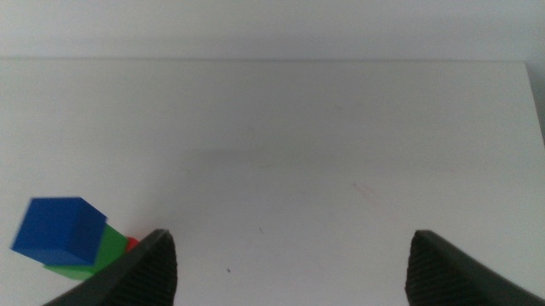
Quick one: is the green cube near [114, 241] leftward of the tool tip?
Yes
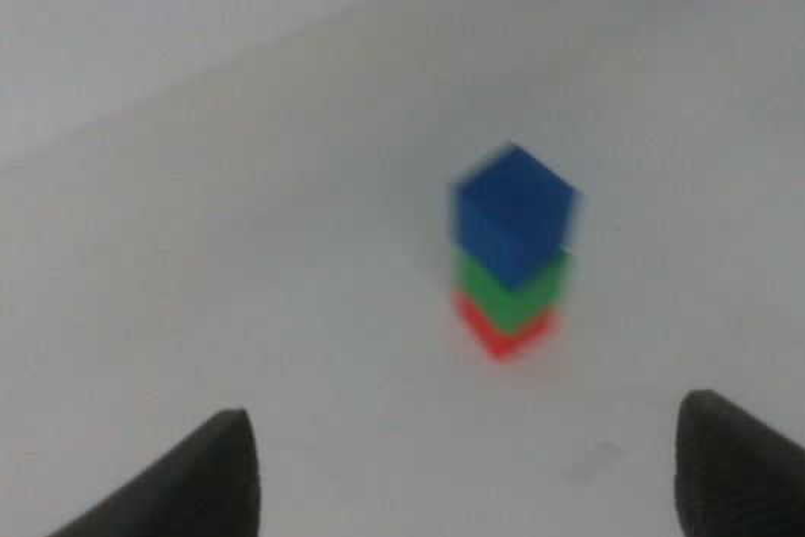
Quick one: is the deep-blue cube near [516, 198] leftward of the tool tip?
No
